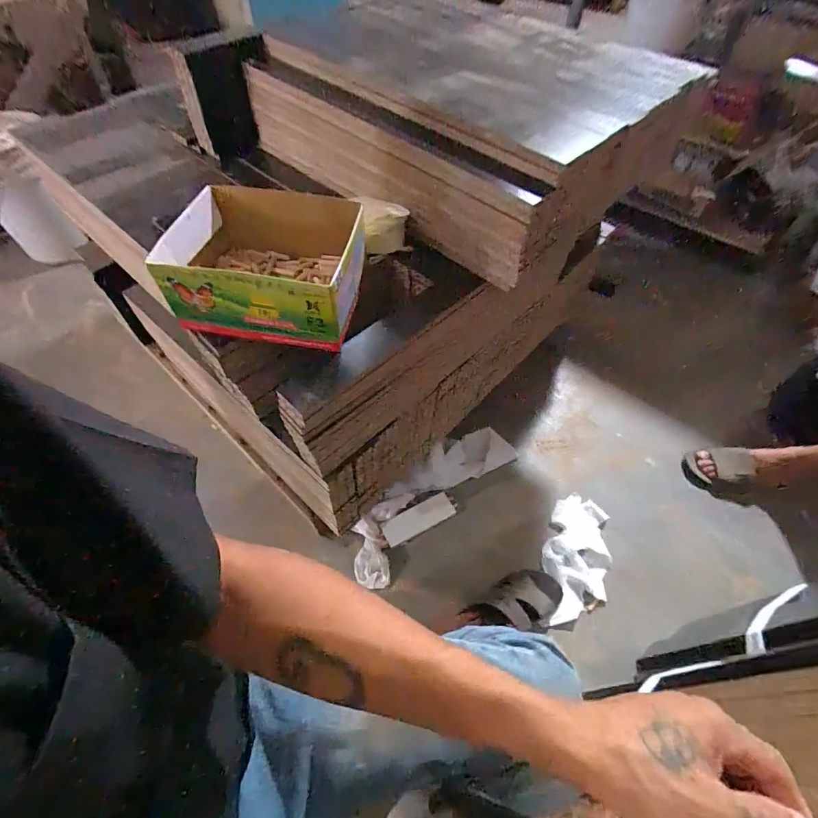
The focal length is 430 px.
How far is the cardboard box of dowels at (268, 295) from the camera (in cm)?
63.4
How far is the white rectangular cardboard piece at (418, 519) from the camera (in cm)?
105.8
